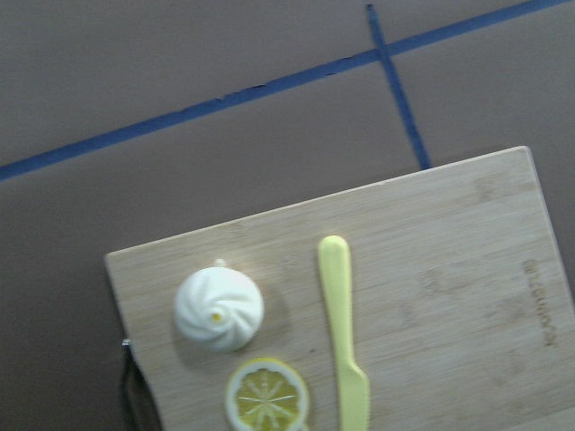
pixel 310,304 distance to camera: 0.31 m.
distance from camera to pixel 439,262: 0.32 m.
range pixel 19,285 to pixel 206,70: 0.21 m.
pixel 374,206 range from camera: 0.32 m.
